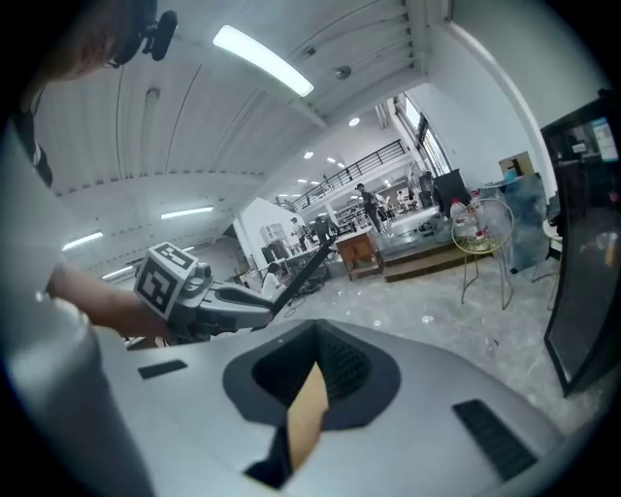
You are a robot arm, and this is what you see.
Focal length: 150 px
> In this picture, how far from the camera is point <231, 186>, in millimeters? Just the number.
3177
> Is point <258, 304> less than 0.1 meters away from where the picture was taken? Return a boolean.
false
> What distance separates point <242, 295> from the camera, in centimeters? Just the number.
20.9
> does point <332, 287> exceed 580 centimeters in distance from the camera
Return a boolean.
false
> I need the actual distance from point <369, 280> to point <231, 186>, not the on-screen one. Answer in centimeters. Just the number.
370.8
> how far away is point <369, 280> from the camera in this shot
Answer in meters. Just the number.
2.364
